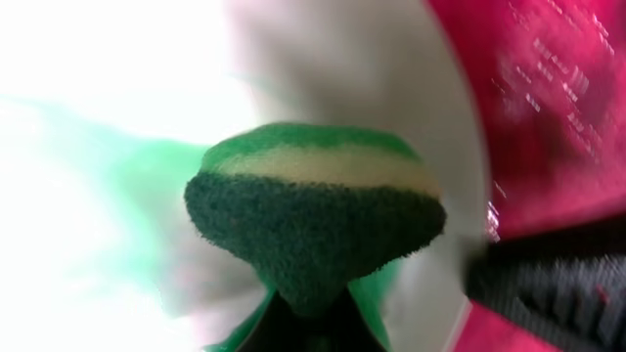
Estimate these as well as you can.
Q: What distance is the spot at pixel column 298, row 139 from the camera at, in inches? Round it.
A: 3
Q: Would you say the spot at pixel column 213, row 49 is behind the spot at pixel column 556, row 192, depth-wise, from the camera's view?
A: nope
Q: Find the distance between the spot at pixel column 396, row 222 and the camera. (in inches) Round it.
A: 3
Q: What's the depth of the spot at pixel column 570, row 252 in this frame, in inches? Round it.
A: 3
